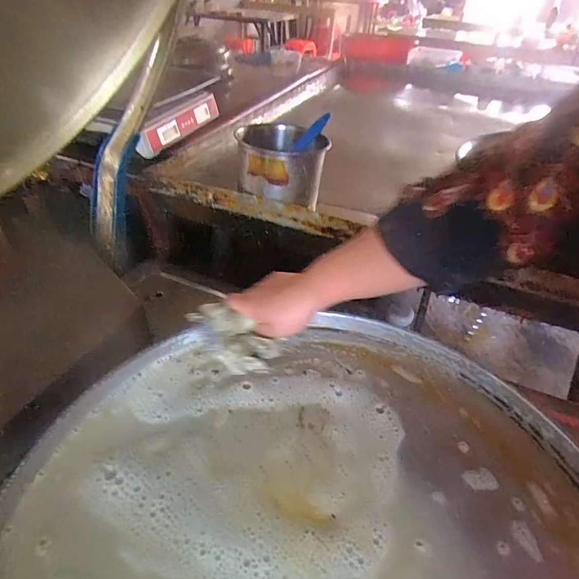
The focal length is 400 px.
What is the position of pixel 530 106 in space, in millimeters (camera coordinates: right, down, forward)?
(816, -620, 1418)

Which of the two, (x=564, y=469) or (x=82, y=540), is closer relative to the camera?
(x=82, y=540)

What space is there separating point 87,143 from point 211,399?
0.31m

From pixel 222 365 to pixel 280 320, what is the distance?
0.290ft

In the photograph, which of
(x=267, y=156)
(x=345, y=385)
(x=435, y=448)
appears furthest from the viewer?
(x=267, y=156)

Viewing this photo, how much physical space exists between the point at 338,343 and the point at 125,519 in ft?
0.98

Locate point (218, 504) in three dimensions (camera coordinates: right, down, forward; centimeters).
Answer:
(-6.3, 19.1, 34.6)

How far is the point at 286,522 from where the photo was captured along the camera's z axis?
1.108ft

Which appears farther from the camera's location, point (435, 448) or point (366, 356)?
point (366, 356)

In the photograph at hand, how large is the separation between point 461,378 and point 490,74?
1507 mm

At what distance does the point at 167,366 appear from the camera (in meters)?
0.46

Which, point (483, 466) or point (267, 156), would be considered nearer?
point (483, 466)

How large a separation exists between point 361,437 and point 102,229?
389mm

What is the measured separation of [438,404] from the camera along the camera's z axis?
0.44m

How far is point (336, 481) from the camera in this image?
1.212 feet

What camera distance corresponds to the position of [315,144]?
667 millimetres

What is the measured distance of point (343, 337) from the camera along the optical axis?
0.52 metres

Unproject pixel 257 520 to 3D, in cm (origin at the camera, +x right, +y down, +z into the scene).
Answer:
(-2.8, 19.9, 33.7)

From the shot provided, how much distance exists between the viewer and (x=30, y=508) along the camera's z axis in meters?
0.33

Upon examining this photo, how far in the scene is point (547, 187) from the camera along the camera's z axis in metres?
0.27

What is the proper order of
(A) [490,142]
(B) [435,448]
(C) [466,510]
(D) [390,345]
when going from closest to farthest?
(C) [466,510]
(B) [435,448]
(D) [390,345]
(A) [490,142]

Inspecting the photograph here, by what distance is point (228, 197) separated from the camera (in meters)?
0.66

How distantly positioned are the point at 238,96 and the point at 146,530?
56.76 inches
